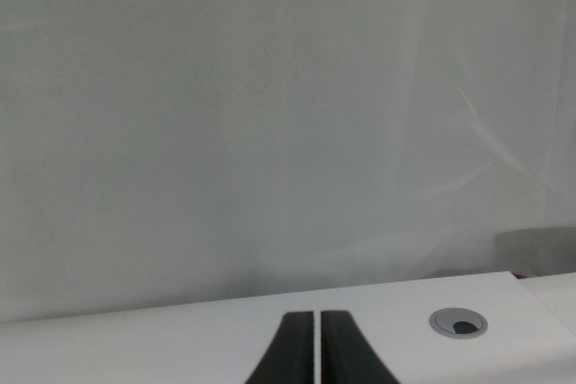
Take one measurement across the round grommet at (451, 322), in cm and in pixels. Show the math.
Physical size ≈ 5.6 cm
Opposite edges: (429, 322), (486, 322)
Size in pixels = 486 − 429 = 57 px
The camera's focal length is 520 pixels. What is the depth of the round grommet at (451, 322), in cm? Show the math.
Depth = focal length × physical size ÷ size in pixels = 520 × 5.6 ÷ 57 = 51.1 cm
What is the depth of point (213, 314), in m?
0.581
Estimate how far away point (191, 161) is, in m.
0.569
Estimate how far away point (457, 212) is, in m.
0.661
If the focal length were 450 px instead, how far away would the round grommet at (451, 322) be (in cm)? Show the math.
Depth = focal length × physical size ÷ size in pixels = 450 × 5.6 ÷ 57 = 44.2 cm
